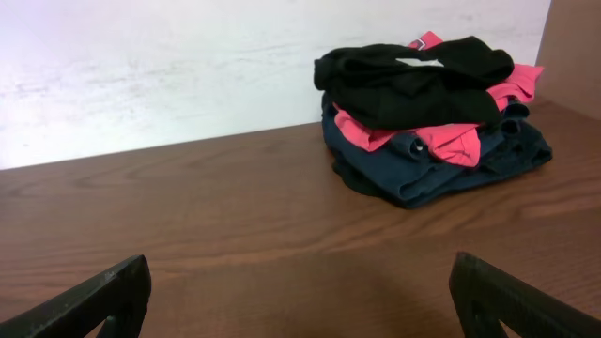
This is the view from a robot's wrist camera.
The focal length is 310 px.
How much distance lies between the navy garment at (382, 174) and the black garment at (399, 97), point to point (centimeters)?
The distance is about 8.9cm.
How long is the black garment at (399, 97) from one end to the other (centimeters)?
I'd say 21.6cm.
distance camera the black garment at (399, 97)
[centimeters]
It's about 33.9cm away.
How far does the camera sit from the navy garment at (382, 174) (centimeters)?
35.4cm or so.
